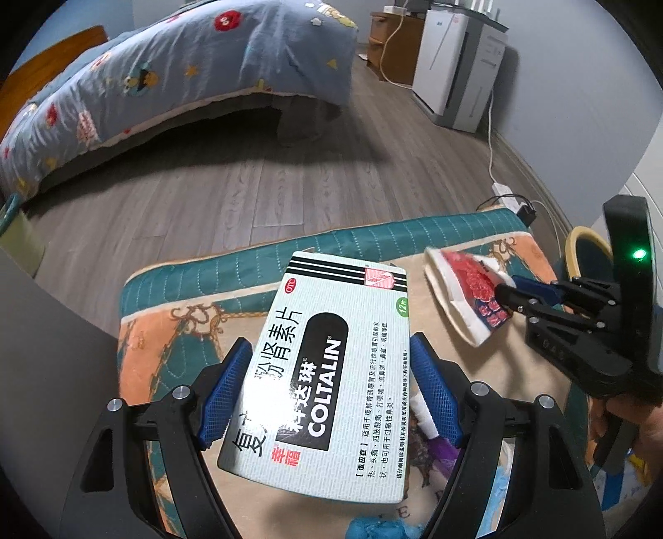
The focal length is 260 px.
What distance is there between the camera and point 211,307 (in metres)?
0.201

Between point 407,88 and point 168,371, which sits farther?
point 407,88

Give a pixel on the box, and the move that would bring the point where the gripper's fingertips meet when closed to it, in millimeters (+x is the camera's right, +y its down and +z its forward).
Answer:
[327,357], offset (-2, 0, -26)

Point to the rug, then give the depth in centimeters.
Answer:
(174, 328), 18.9 centimeters

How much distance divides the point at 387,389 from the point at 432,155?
89.2 cm

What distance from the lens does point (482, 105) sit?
0.810 meters

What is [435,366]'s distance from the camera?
0.276ft

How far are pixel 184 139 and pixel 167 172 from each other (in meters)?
0.216

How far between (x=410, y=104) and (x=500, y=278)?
1247mm

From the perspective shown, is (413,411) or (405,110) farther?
(405,110)

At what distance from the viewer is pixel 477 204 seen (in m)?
0.664

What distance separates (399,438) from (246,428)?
0.185ft

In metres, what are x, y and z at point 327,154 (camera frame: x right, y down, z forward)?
(-0.014, -0.371, 0.729)

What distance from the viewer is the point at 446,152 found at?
80.7cm

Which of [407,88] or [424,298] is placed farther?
[407,88]

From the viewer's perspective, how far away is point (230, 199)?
1.997ft

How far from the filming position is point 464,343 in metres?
0.206

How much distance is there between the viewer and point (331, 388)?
0.094 m

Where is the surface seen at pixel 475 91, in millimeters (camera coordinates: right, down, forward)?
(615, -787, 756)
